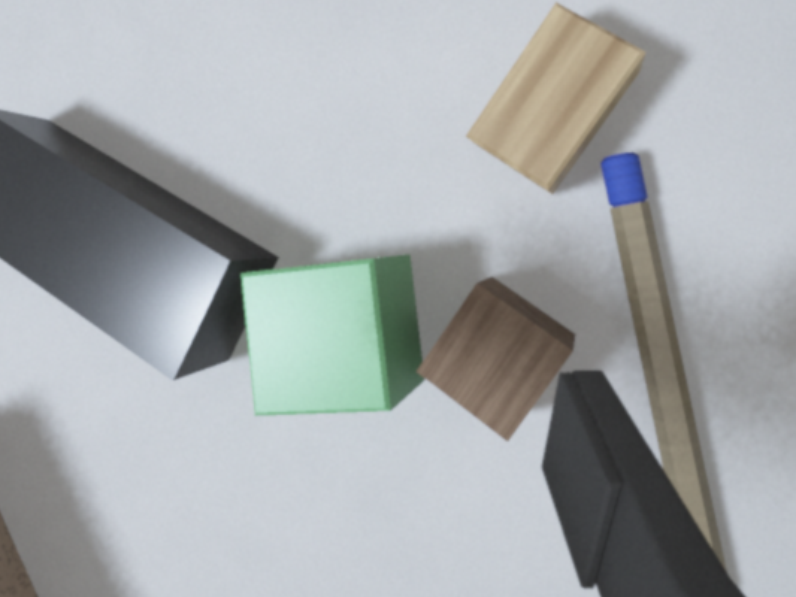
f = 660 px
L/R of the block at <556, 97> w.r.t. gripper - Right
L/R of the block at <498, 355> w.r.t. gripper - Right
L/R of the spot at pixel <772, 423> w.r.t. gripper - Right
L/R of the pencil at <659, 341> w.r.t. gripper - Right
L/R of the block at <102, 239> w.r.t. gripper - Left
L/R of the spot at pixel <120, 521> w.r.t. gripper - Left
